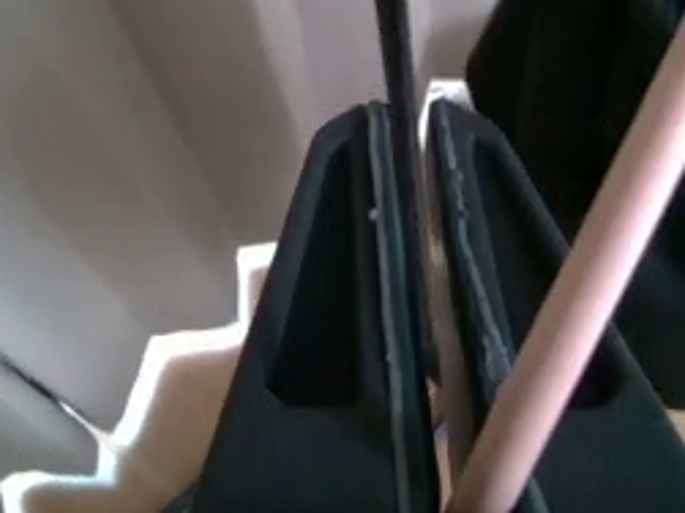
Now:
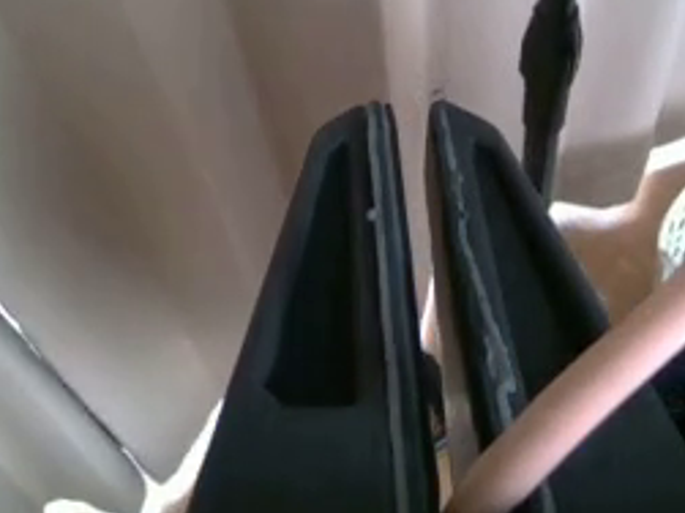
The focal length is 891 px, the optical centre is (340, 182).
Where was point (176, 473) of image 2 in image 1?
[121, 419]
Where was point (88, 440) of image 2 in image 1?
[31, 407]
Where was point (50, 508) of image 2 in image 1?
[6, 484]
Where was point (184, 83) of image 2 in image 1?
[40, 22]
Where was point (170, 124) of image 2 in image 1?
[36, 67]
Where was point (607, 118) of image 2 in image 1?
out of view
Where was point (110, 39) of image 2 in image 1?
out of view
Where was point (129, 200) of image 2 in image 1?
[14, 156]
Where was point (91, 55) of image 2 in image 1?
out of view
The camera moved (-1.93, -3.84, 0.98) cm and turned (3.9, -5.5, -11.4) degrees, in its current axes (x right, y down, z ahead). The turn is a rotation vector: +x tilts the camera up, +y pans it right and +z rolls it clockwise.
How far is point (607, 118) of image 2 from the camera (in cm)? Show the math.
In image 1: out of view, so can't triangulate
Depth ≈ 117.7 cm
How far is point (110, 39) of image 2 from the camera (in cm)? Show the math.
In image 1: out of view, so can't triangulate
Depth ≈ 69.3 cm
